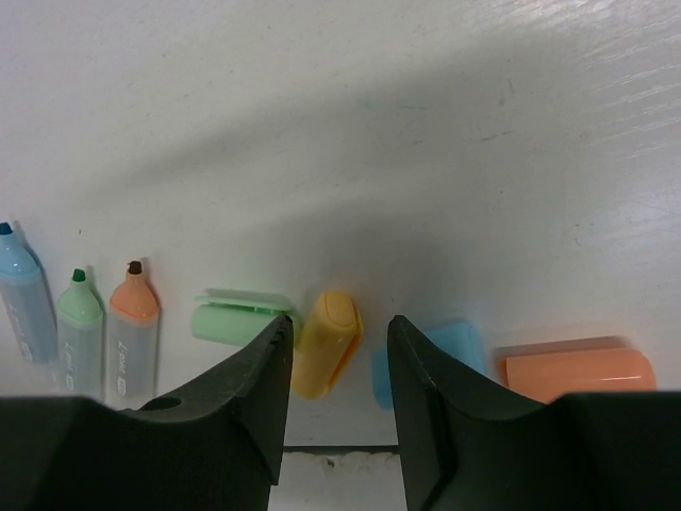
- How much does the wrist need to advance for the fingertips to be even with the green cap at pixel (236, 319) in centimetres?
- 1.0 cm
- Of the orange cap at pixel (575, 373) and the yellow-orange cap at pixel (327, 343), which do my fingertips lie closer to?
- the yellow-orange cap
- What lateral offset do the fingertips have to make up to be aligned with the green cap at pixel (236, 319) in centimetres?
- 4.1 cm to the left
